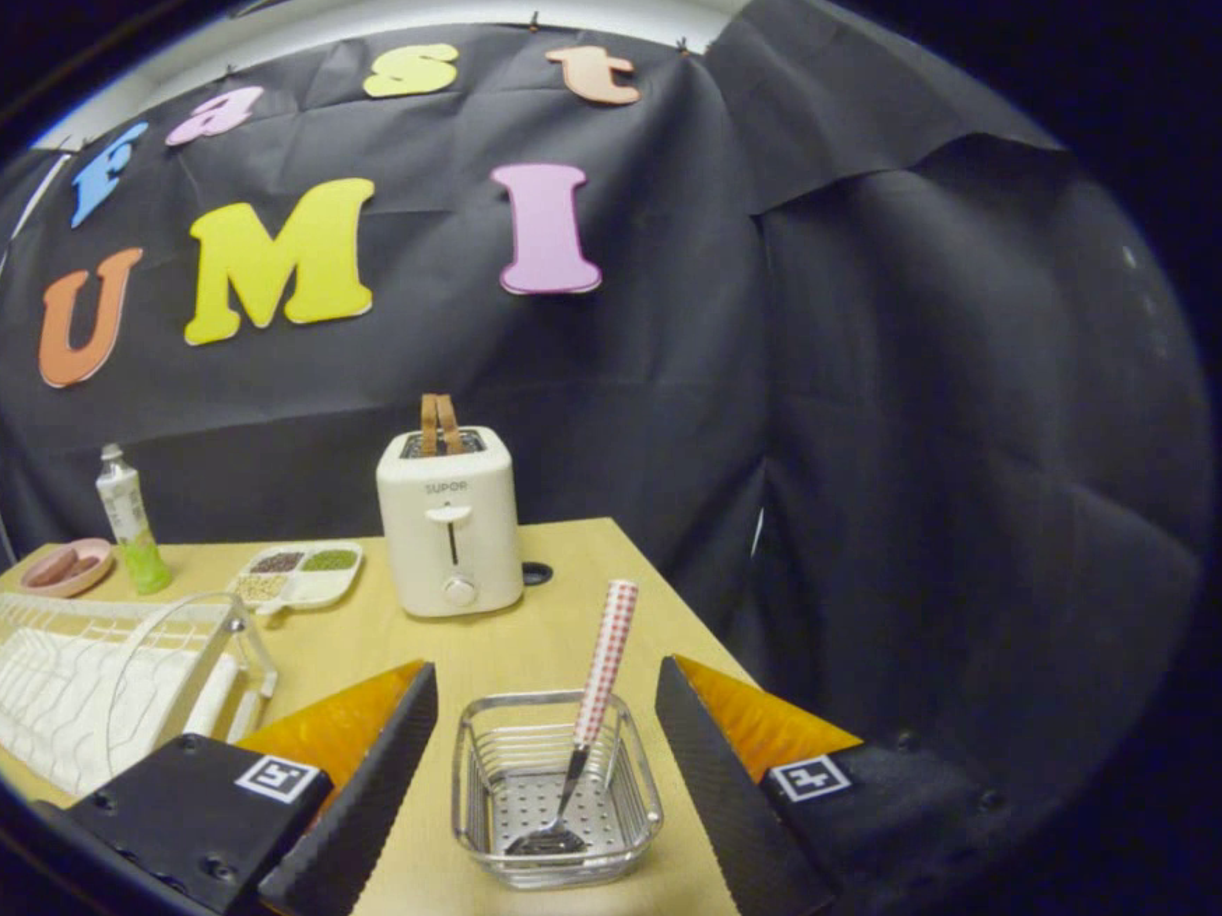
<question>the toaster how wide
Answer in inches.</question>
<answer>Approximately 4.7 inches.</answer>
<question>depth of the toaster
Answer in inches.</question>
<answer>Approximately 14.9 inches.</answer>
